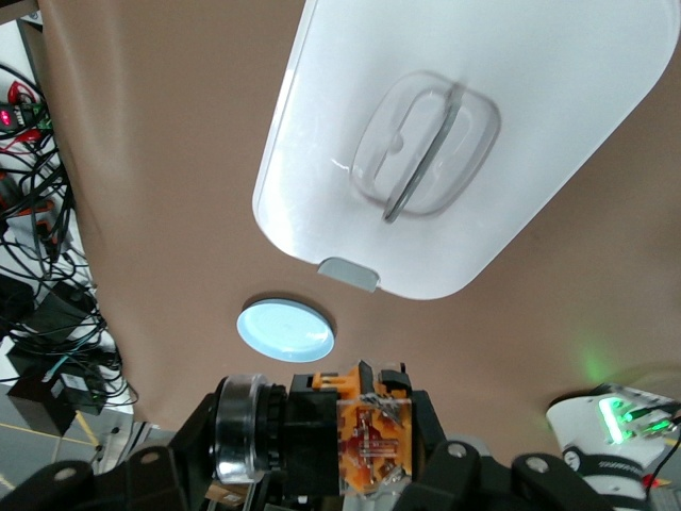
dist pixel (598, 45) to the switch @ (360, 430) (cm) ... 28
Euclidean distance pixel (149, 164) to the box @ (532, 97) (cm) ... 48
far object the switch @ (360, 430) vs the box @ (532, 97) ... box
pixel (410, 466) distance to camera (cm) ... 13
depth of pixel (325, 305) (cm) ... 72
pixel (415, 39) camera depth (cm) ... 27
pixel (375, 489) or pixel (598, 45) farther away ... pixel (598, 45)
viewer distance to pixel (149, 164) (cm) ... 56
